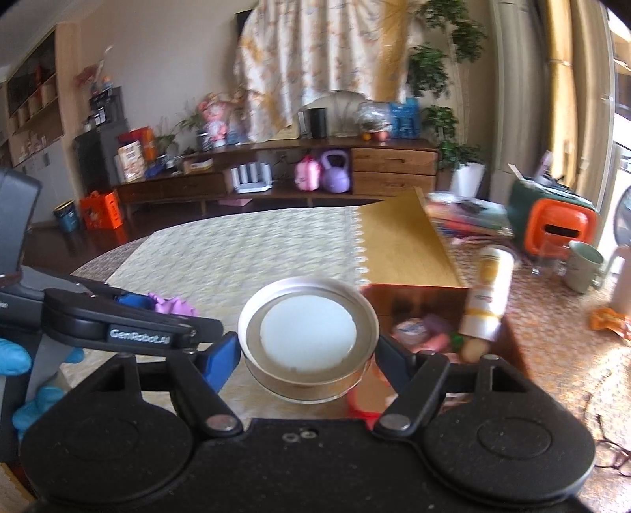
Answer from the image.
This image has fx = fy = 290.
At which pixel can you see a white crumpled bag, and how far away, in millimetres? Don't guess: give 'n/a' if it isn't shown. n/a
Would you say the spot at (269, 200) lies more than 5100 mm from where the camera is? no
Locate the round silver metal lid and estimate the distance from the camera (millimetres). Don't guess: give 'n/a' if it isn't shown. (308, 336), 135 mm
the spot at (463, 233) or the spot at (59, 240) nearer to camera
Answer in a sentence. That's the spot at (463, 233).
